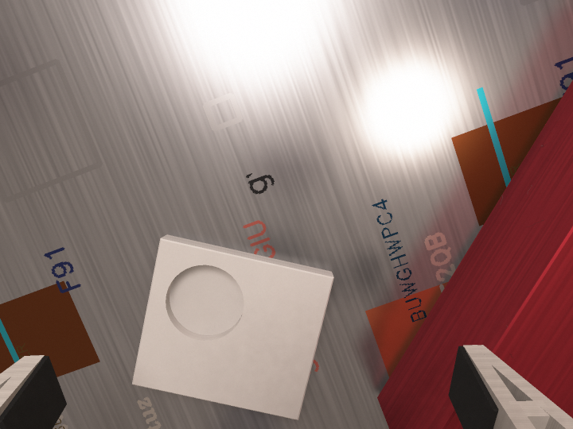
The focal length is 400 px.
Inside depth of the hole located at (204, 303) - 5 millimeters
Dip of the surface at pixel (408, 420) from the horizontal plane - 90°
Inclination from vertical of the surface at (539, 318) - 90°
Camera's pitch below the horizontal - 83°
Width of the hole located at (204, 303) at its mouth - 28 millimeters
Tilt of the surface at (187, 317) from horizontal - 0°
